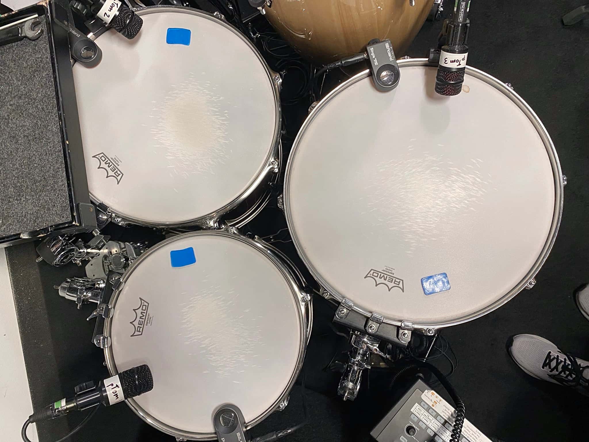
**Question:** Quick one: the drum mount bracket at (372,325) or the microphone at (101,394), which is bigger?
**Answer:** microphone

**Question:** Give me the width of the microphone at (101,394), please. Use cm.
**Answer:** 3.8

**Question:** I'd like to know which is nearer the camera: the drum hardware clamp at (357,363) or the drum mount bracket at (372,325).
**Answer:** drum mount bracket

